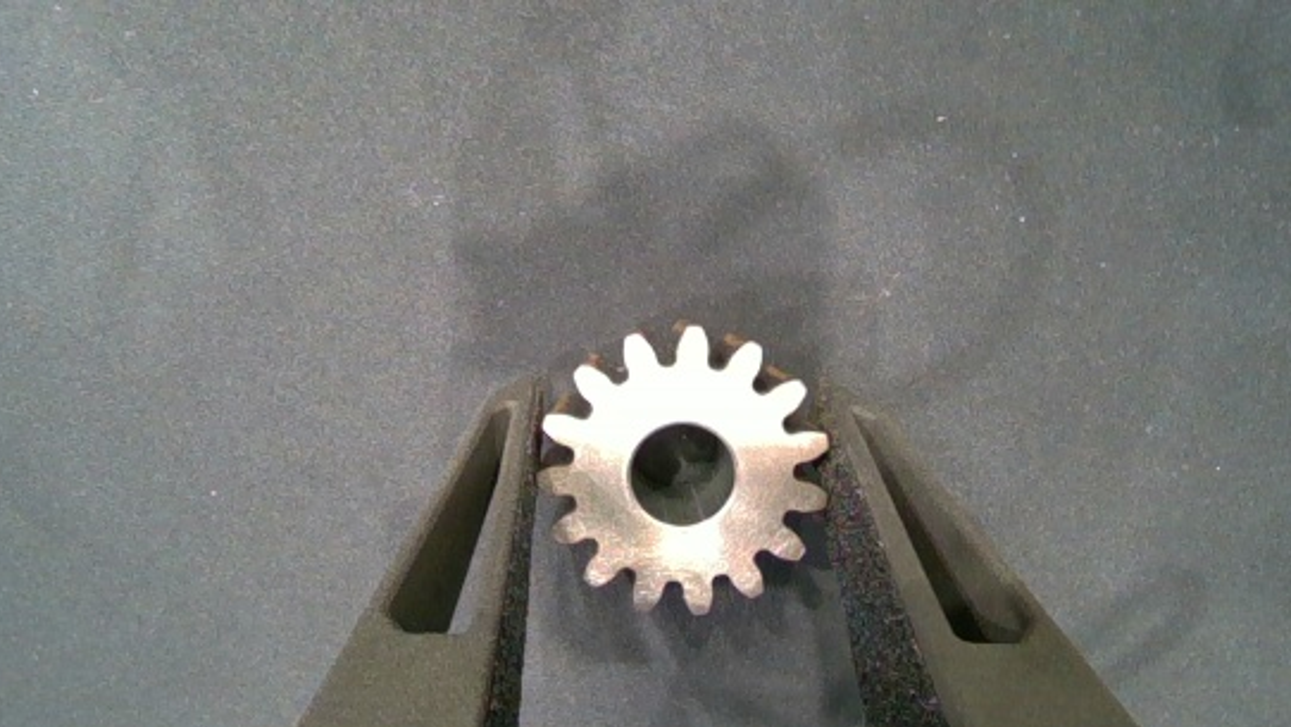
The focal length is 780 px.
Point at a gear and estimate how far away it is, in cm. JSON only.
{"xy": [682, 485], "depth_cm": 12.8}
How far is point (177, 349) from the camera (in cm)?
13.5
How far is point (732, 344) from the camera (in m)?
0.130
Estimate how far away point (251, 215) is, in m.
0.131
